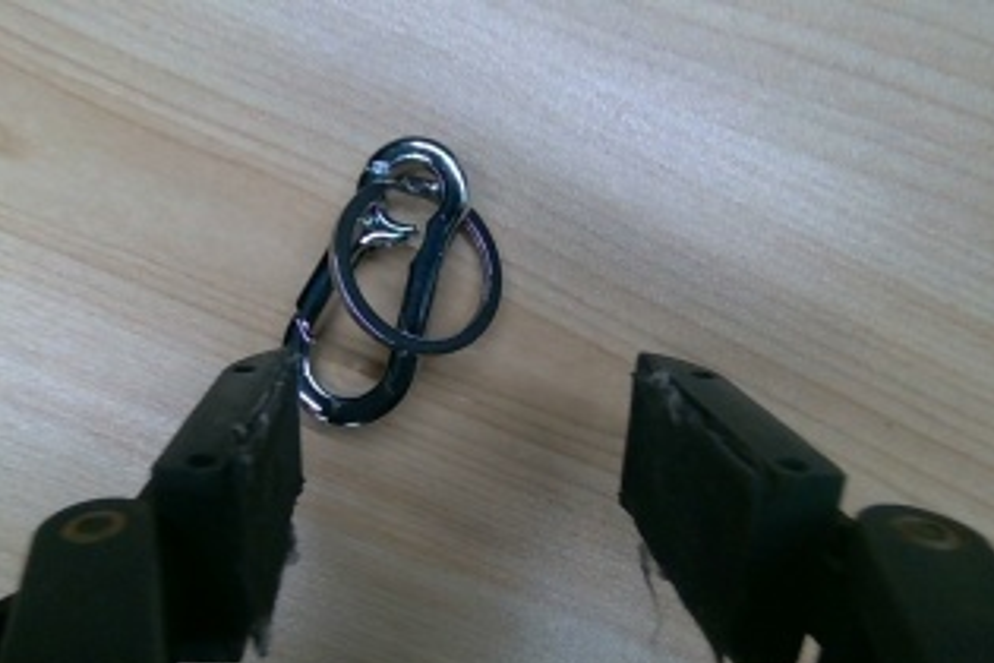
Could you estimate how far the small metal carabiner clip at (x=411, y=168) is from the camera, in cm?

11.5 centimeters

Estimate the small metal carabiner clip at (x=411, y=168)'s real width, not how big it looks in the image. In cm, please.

2.9 centimeters

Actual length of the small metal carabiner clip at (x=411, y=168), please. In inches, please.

1.9 inches

